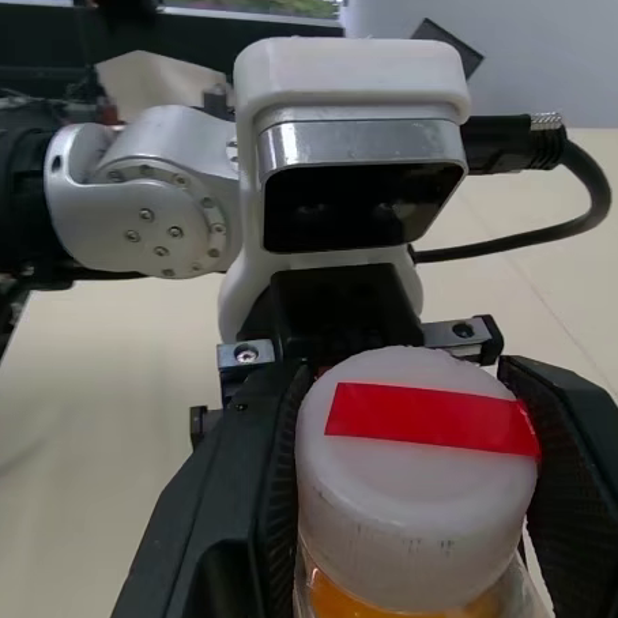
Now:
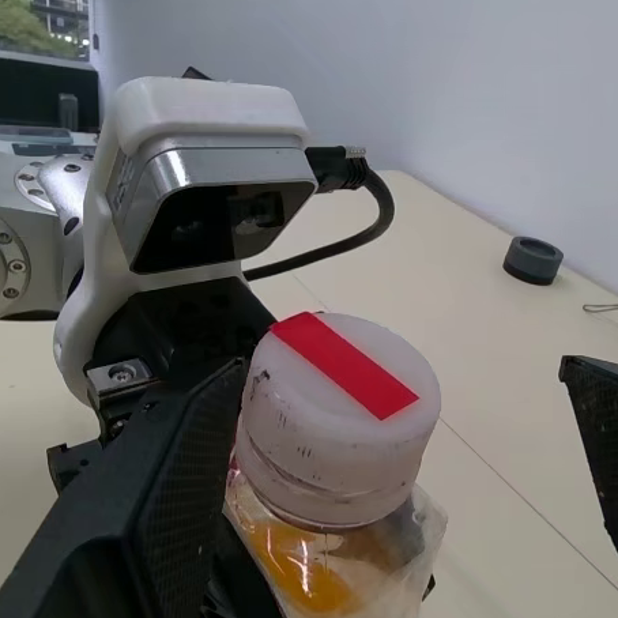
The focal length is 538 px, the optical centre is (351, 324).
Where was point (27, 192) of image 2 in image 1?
[231, 159]
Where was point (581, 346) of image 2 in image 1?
out of view
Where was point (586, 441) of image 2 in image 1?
on the gripper
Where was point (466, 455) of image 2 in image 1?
out of view
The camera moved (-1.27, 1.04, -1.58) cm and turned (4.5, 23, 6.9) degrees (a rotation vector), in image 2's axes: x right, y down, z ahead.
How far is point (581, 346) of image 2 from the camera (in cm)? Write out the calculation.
Match in image 1: out of view, so can't triangulate
Estimated depth: about 54.3 cm
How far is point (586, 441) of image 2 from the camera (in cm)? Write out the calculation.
Match in image 1: it moves with the camera, so can't triangulate
Estimated depth: about 9.6 cm
